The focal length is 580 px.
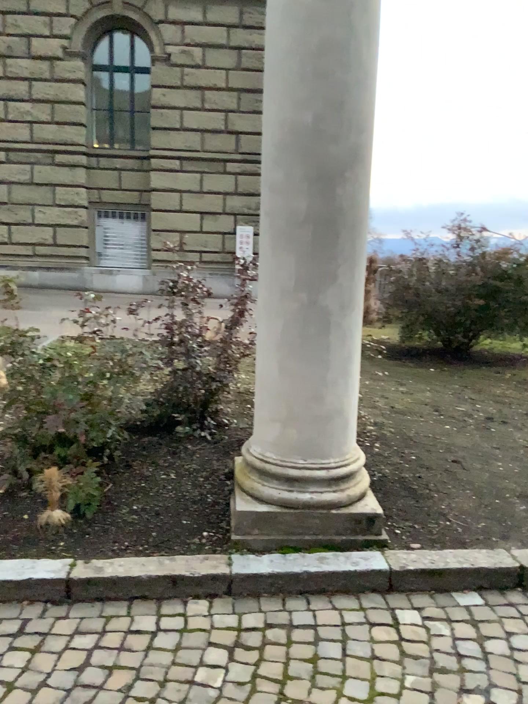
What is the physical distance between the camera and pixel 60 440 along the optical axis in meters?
3.41

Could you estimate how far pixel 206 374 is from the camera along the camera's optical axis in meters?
3.99

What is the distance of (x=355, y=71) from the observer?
8.48 ft

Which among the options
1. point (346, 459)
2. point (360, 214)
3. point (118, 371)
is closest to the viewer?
point (360, 214)

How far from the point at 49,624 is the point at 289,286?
1721 mm

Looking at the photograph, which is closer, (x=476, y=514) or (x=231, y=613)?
(x=231, y=613)

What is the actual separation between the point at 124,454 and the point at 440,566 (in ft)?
6.40

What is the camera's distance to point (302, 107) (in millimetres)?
2547

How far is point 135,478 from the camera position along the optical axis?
3.32m

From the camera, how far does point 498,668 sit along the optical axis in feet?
7.00

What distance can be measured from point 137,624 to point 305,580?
74 cm

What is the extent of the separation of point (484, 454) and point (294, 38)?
9.14 feet

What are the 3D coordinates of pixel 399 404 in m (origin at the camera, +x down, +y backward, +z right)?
(0.50, -4.84, 1.13)

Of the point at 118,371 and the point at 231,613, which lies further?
the point at 118,371

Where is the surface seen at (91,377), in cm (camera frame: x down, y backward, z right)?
(17, -306, -91)

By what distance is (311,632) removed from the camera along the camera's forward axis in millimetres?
2299

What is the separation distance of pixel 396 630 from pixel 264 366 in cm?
126

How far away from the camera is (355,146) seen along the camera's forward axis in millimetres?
2629

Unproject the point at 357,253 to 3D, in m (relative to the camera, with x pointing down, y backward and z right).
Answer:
(-0.43, -2.75, 0.45)

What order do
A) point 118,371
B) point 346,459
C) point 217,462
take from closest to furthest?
1. point 346,459
2. point 118,371
3. point 217,462

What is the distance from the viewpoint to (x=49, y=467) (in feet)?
10.3

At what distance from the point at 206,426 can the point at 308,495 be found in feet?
4.39

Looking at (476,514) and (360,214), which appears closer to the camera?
(360,214)
